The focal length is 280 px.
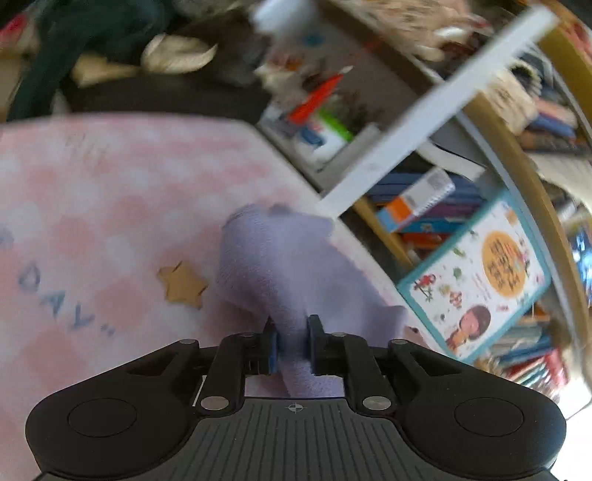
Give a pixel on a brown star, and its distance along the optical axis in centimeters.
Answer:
(182,284), 16.6 centimeters

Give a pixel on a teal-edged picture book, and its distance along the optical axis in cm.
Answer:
(477, 281), 42.3 cm

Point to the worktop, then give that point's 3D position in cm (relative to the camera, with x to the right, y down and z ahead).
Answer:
(111,207), at (-12.6, -3.3, 15.6)

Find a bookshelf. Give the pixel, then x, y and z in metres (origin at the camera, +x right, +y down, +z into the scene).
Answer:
(437, 111), at (0.211, -0.217, 0.337)

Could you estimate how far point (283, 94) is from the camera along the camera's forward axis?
52.5 centimetres

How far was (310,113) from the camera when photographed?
43.4 centimetres

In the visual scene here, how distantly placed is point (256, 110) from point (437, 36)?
335mm

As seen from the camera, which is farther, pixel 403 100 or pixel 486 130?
pixel 403 100

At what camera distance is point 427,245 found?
49.1cm

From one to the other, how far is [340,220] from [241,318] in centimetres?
34.8

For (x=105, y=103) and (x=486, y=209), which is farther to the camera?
(x=486, y=209)

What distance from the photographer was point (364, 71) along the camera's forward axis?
592 mm

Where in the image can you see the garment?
(285, 266)

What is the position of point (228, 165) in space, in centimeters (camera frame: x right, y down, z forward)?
(-8.0, -10.4, 30.4)

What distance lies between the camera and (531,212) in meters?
0.424

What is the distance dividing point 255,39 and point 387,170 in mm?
279

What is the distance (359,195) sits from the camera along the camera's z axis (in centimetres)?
43.0

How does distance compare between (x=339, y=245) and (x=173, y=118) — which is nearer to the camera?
(x=173, y=118)

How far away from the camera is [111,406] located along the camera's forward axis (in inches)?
1.98

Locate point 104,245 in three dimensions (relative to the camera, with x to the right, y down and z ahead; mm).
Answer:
(-116, -6, 138)

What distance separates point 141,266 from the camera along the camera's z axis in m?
0.151

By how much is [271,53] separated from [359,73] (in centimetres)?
23.3
